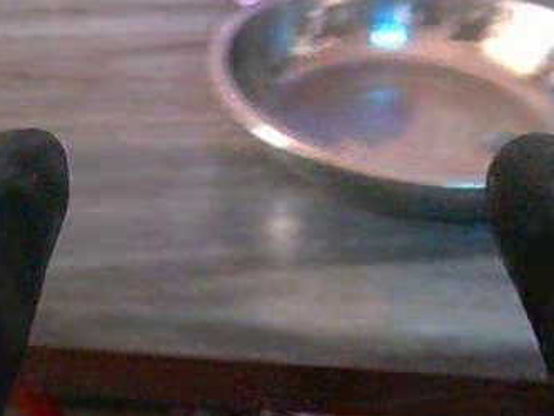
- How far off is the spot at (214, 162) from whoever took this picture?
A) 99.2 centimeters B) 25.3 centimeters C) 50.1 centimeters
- B) 25.3 centimeters
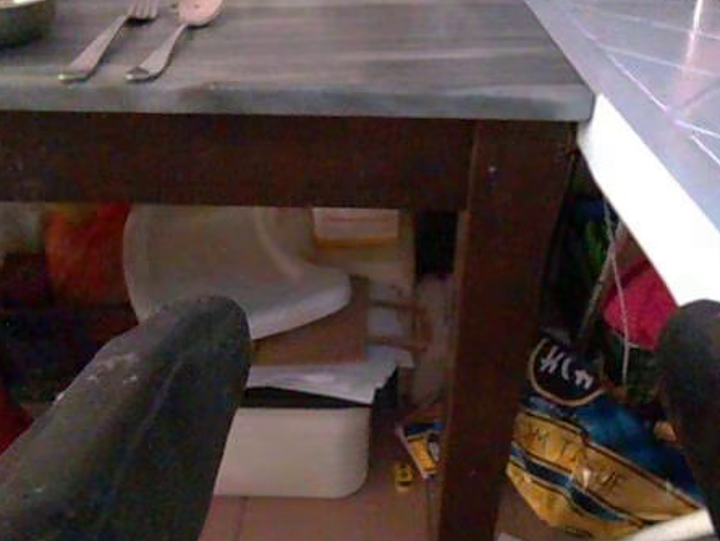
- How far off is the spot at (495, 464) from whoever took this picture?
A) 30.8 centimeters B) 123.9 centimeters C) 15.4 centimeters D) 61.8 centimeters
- D) 61.8 centimeters
